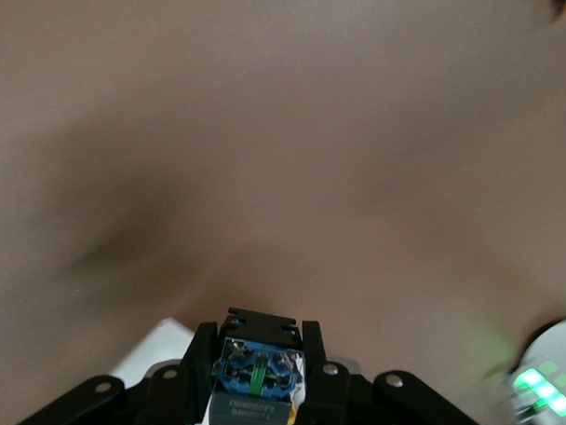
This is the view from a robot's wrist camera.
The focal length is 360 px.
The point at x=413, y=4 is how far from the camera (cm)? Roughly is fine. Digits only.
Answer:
41
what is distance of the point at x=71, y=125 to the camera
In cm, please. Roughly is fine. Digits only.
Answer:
39
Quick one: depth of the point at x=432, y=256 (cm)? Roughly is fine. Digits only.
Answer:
53
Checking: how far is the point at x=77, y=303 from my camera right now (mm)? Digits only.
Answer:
457
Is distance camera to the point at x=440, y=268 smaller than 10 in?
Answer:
No
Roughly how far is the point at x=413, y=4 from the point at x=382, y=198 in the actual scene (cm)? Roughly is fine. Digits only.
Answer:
23
